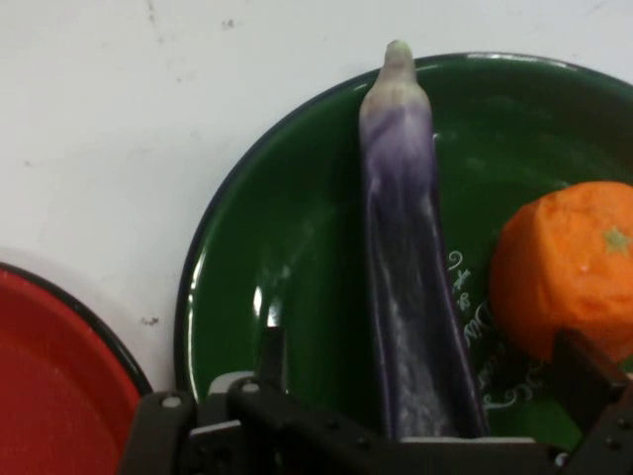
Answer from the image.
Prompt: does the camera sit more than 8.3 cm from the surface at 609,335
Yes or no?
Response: Yes.

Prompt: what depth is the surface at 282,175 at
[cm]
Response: 24.0 cm.

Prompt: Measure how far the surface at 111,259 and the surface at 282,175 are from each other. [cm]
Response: 8.7 cm.

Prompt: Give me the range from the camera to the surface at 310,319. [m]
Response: 0.240 m.

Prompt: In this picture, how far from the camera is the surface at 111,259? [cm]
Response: 26.4 cm.

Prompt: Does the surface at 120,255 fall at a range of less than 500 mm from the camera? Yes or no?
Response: Yes.

